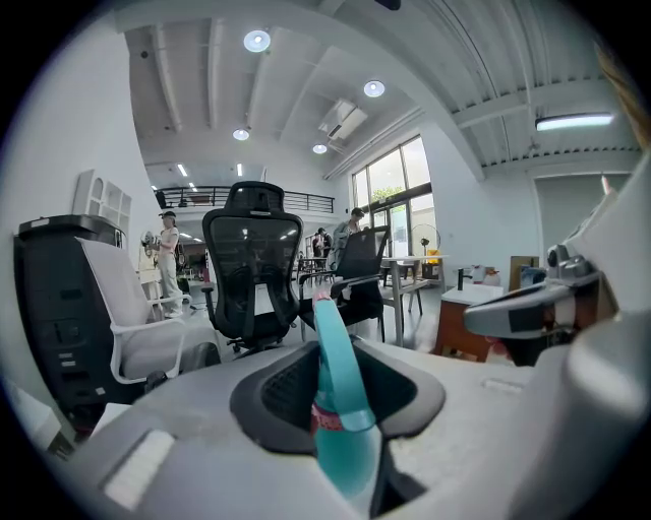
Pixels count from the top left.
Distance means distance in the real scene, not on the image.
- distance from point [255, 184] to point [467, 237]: 3.8 meters
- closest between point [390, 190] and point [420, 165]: point [420, 165]
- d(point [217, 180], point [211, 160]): 0.7 meters
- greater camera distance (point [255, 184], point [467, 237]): point [467, 237]
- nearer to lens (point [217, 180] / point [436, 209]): point [436, 209]
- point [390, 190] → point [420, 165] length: 1.2 meters
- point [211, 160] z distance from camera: 3.9 meters
